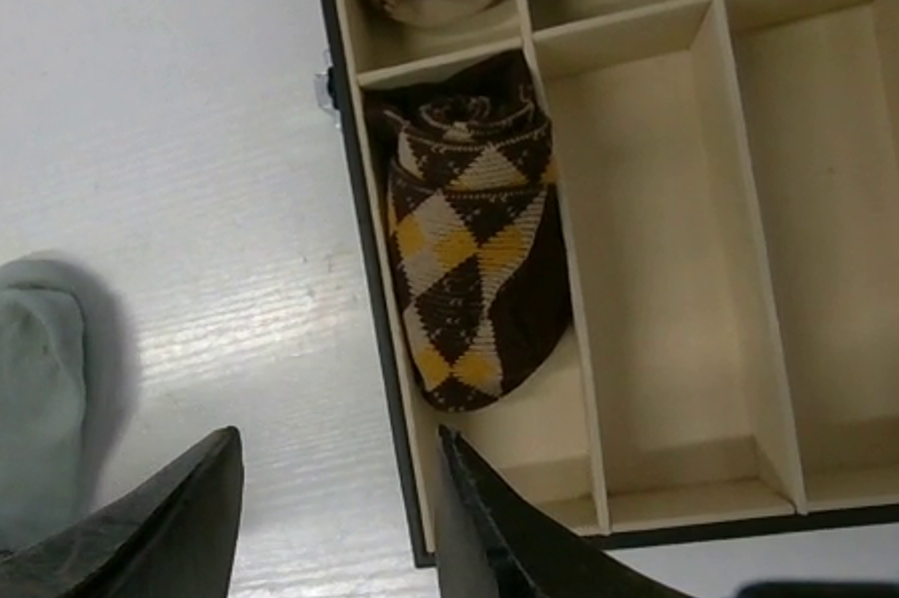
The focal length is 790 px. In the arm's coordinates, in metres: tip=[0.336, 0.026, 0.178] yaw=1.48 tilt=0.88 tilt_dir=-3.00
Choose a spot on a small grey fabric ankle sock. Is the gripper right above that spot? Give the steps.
Small grey fabric ankle sock: pixel (1, 481)
Where the gripper would land: (450, 395)
Offset right in the image ~ -0.212 m
Offset up in the image ~ -0.046 m
Image right, in the arm's axes = (cos(yaw), sin(yaw)) = (cos(1.48), sin(1.48)) = (0.091, 0.996)
Image up, in the arm's axes = (-sin(yaw), cos(yaw)) = (-0.996, 0.091)
Move = offset right * image right + offset up * image up = -0.212 * (0.091, 0.996) + (-0.046) * (-0.996, 0.091) = (0.027, -0.215) m
Goal = tip + move = (0.336, 0.026) + (0.027, -0.215) = (0.363, -0.189) m
Distance to move = sqrt(0.027**2 + (-0.215)**2) = 0.217 m
Lined up (within 0.02 m)? 0.217 >= 0.02, so no
